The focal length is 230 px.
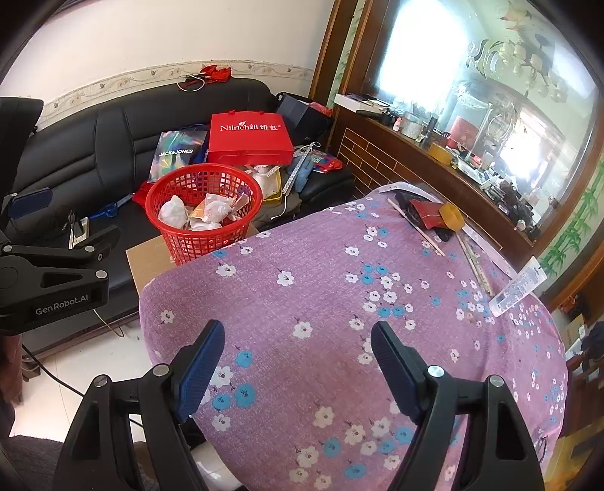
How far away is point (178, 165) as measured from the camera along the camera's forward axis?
0.820m

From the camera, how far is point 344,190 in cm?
115.0

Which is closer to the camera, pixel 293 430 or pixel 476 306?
pixel 293 430

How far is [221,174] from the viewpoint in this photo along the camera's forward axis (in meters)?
0.439

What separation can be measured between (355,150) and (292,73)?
31.70 inches

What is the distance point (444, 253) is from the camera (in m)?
0.467

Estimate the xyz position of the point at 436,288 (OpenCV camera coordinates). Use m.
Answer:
(0.267, 0.053, 0.388)

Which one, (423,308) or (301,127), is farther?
(301,127)

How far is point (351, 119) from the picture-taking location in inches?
41.69

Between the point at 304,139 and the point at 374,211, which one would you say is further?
the point at 304,139

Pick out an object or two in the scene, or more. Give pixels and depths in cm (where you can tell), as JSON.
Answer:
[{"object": "flowered purple cloth", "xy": [321, 286], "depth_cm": 33.6}, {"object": "clear tube", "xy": [519, 286]}]

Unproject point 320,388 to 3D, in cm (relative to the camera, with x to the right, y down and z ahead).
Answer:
(2.6, 14.7, 23.9)

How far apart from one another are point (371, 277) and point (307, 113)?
1.019m

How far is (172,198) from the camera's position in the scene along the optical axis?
1.239 feet

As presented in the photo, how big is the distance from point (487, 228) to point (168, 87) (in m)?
1.607

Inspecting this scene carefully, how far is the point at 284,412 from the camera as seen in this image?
8.25 inches

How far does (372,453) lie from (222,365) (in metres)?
0.202

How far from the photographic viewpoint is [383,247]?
42.8 cm
